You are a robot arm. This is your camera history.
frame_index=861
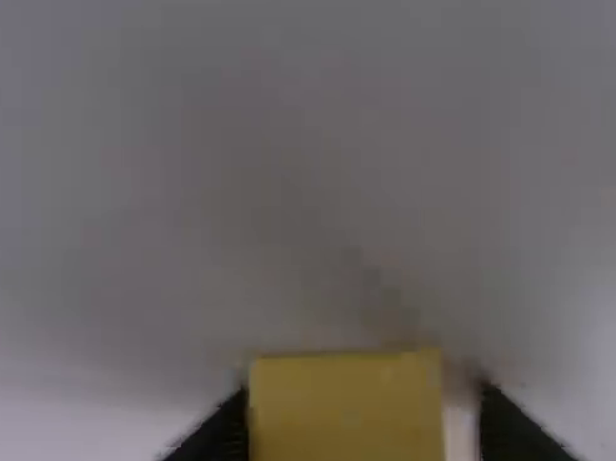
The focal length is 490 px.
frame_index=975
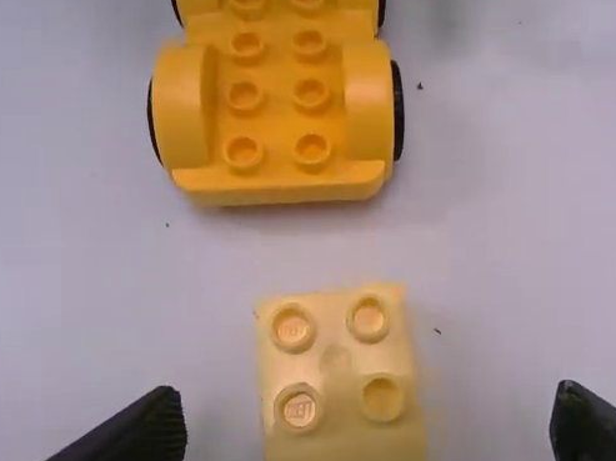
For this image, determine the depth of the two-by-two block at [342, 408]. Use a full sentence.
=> The camera is separated from the two-by-two block at [342, 408] by 10 centimetres.
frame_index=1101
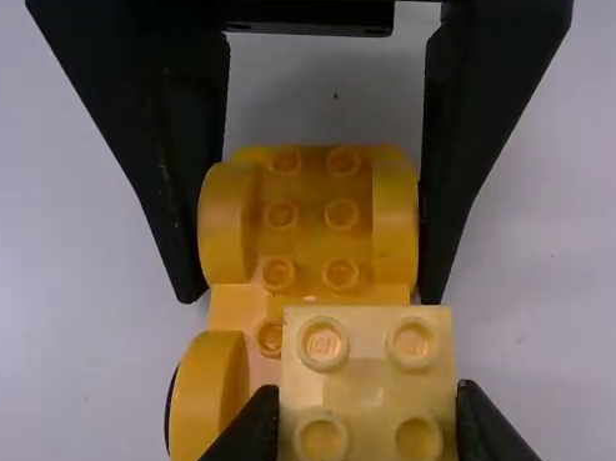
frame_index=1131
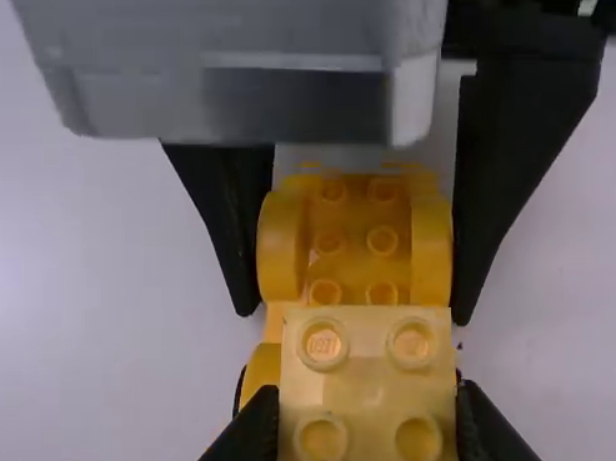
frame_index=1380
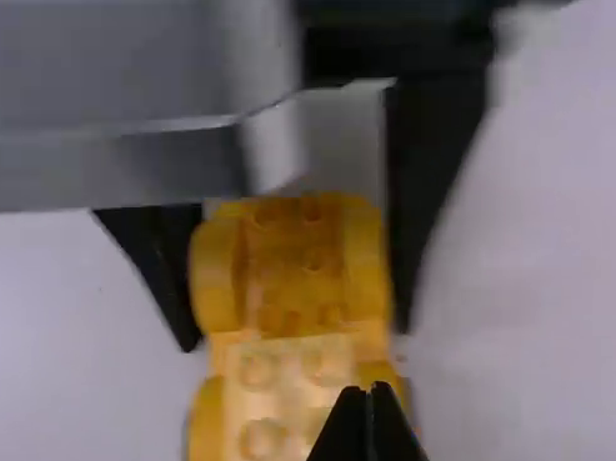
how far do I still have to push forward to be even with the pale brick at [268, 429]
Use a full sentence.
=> The fingertips would come level with the pale brick at [268, 429] after a forward move of 2 centimetres.
